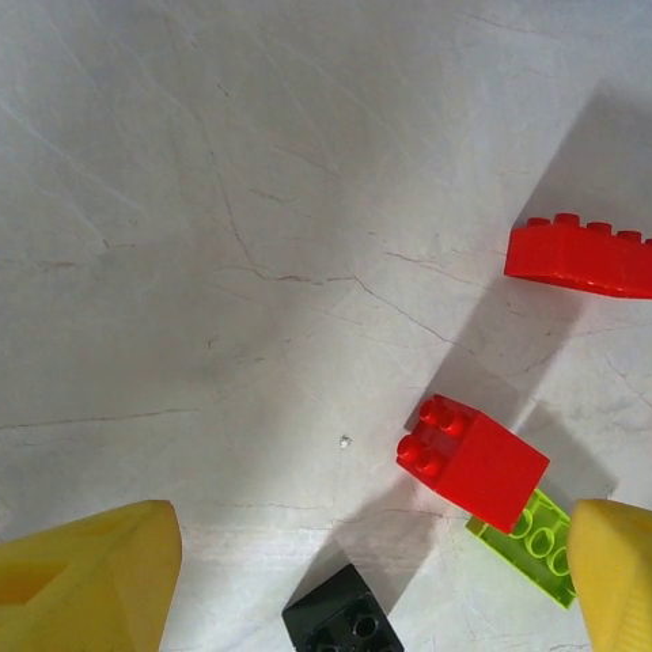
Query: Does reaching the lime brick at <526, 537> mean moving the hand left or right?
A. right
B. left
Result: A.
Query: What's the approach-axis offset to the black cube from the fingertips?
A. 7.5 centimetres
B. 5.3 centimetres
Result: B.
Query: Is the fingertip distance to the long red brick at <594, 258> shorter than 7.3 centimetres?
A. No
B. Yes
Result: A.
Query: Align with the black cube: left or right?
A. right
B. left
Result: B.
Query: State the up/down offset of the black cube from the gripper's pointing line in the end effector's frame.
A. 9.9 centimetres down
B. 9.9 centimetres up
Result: A.
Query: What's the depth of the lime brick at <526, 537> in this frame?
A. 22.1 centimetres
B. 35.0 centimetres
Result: A.
